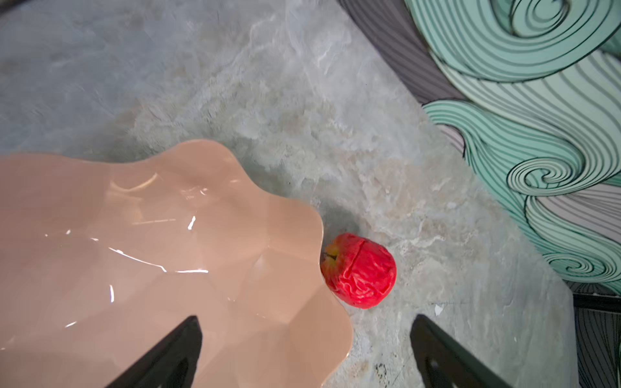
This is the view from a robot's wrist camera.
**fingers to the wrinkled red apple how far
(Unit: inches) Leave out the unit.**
5.0

